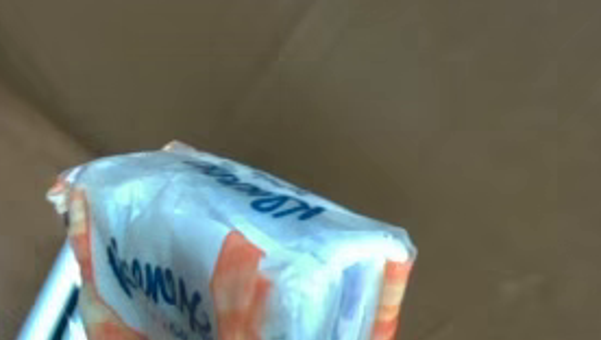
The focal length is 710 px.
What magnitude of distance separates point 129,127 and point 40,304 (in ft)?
0.460

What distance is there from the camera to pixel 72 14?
0.349 m

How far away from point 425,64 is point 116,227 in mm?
192

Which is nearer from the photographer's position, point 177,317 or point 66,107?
point 177,317

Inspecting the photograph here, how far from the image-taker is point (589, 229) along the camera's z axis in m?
0.280

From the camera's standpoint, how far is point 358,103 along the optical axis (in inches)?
11.75

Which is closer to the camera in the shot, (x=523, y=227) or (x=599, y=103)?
(x=599, y=103)

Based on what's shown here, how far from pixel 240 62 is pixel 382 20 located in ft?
0.238

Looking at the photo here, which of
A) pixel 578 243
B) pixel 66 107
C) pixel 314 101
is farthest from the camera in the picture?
pixel 66 107

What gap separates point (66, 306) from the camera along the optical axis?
25.9 cm

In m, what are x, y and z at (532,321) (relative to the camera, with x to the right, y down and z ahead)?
(0.106, 0.070, 0.321)

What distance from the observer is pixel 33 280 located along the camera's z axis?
13.08 inches

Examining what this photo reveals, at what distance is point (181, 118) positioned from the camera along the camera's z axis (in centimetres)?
35.4

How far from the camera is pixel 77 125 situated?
38.9 centimetres

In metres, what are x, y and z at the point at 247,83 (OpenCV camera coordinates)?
(-0.024, -0.038, 0.320)

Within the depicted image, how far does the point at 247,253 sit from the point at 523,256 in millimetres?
239

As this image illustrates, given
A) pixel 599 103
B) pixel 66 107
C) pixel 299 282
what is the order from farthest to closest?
1. pixel 66 107
2. pixel 599 103
3. pixel 299 282

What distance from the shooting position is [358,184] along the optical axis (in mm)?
324

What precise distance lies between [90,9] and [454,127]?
181mm

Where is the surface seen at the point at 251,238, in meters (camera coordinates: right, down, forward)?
(-0.006, 0.009, 0.090)

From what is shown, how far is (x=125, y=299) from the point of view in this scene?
0.107m

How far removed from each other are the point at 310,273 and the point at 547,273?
0.793 ft

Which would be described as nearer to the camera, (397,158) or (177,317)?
(177,317)
